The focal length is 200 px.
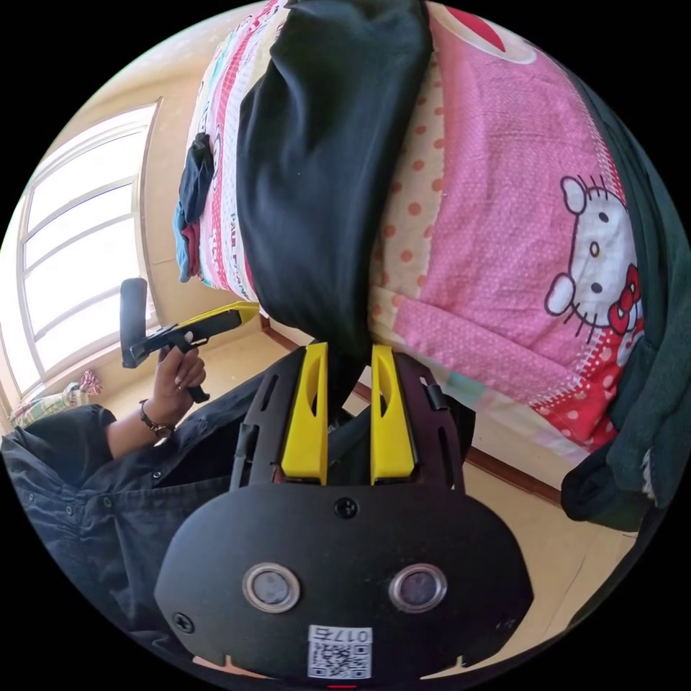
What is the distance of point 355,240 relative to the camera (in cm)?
11.9

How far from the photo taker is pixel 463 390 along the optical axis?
0.138m

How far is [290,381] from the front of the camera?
0.298 ft

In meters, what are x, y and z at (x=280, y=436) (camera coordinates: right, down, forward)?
(-0.024, 0.031, 0.069)

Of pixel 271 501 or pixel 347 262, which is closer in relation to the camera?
pixel 271 501

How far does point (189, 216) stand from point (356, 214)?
0.701 meters

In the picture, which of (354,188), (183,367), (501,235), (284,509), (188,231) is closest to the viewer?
(284,509)

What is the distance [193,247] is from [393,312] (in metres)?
0.799

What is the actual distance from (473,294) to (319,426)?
0.105 metres

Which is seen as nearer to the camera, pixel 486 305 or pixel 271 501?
pixel 271 501

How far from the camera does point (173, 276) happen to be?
1118mm

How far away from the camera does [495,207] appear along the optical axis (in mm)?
71

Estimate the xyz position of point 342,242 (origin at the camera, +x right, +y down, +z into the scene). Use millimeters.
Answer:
(-2, -74, 126)

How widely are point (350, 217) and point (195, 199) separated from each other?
26.09 inches

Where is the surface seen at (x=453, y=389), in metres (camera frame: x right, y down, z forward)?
(0.084, 0.030, 0.145)

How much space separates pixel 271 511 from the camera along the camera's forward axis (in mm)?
42

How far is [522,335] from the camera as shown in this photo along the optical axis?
0.278 ft

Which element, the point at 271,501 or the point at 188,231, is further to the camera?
the point at 188,231

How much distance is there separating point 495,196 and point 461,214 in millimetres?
23

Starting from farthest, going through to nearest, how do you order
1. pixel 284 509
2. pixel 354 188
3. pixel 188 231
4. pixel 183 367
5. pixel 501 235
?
pixel 188 231
pixel 183 367
pixel 354 188
pixel 501 235
pixel 284 509

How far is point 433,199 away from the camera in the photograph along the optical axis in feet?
0.307

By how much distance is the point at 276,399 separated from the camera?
0.271ft

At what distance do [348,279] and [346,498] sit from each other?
0.125 metres
